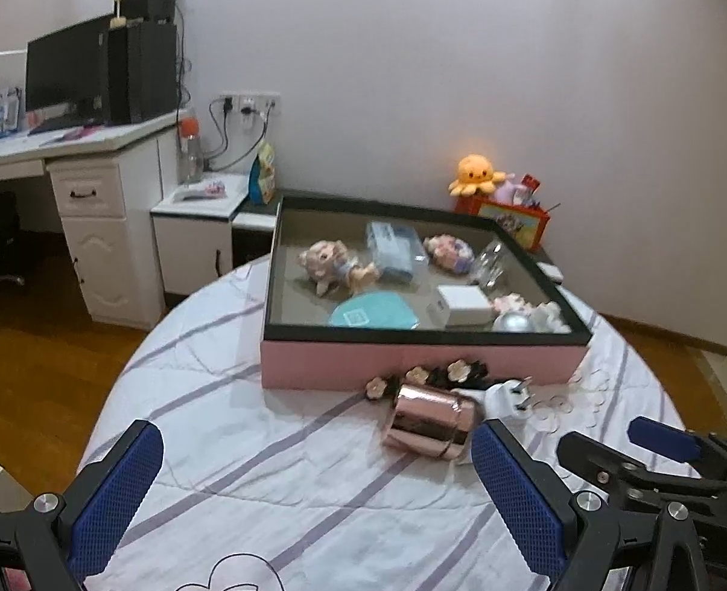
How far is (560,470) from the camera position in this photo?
0.235 m

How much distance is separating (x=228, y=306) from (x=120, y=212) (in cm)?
91.5

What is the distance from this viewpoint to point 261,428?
22.9 centimetres

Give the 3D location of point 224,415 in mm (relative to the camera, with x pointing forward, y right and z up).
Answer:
(231, -94, -82)

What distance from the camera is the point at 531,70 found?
1.150 metres

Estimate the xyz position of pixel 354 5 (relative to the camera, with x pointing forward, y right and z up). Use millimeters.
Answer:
(1048, 10, 1053)

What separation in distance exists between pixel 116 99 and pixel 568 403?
1390 mm

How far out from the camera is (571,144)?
130.3 cm

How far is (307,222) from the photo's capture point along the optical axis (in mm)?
436

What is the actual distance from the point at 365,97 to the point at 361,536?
139.1 centimetres

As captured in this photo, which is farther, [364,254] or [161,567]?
[364,254]

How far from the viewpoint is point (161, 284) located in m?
1.275

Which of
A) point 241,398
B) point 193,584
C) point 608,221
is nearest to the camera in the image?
point 193,584

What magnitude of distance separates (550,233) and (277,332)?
161.6 centimetres

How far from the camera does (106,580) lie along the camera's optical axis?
0.118m

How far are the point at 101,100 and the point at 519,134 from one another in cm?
154.8

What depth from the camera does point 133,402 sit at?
222 millimetres

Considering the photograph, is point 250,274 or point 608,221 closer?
point 250,274

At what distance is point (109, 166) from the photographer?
33.69 inches

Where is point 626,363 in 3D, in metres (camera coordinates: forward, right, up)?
(0.354, 0.315, -0.074)

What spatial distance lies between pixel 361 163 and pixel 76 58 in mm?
1284

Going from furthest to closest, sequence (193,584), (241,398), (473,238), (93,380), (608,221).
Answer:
(608,221)
(93,380)
(473,238)
(241,398)
(193,584)

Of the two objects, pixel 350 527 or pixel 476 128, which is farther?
pixel 476 128
